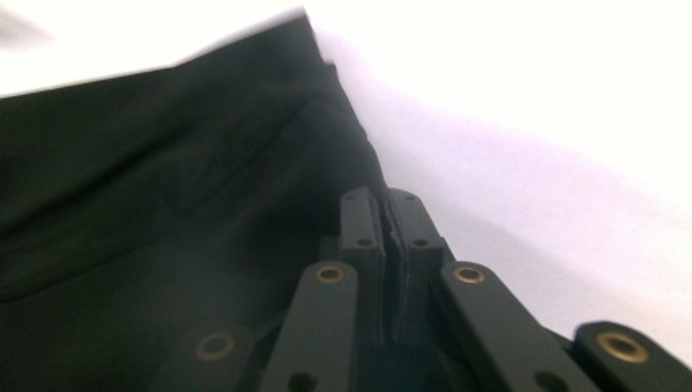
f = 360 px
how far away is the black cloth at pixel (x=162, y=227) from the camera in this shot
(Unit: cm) 13.7
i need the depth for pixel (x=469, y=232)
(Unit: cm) 14.6
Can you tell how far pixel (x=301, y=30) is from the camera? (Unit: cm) 19.3
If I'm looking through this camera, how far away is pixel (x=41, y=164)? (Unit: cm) 16.2
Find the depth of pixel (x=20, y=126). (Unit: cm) 17.3
